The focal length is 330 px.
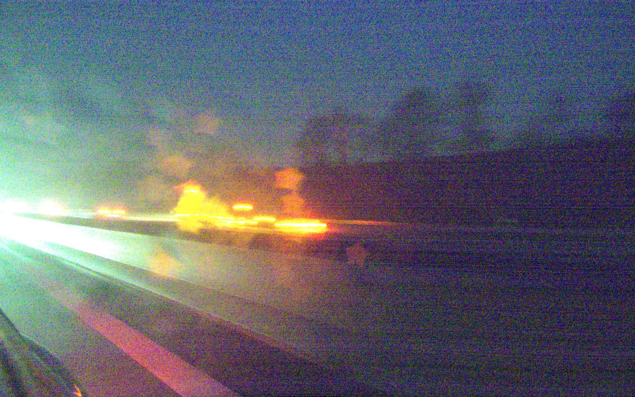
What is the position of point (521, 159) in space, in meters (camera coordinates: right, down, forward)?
(19.31, -3.38, 30.47)

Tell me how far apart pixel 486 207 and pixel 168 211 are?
5424 centimetres

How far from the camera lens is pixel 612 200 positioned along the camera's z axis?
22611 millimetres

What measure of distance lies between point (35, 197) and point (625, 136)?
35848 millimetres

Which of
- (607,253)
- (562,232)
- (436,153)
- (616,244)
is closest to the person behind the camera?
(607,253)

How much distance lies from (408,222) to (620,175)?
15452 millimetres

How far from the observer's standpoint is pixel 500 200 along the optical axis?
28.1 metres

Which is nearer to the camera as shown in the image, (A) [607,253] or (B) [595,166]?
(A) [607,253]

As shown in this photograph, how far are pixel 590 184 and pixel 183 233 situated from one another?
1154 inches

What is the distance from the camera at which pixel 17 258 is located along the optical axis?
9.33m

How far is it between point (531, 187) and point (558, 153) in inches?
186

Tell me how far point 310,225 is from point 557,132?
69.5 feet

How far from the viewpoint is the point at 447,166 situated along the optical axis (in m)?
34.9

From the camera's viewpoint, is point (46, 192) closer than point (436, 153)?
Yes

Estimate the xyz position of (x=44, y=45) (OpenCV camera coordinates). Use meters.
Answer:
(-0.83, -0.46, 1.03)

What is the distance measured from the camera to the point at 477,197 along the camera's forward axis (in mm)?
29126

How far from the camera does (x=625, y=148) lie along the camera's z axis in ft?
85.5

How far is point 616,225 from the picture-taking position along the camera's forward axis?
2120cm

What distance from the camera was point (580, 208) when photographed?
2371 cm

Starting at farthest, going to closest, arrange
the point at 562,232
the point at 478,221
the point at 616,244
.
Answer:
the point at 478,221 > the point at 562,232 > the point at 616,244

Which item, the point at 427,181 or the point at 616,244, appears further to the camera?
the point at 427,181

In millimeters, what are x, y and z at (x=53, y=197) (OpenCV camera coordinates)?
(-3158, 5, 4023)

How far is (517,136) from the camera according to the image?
112 ft
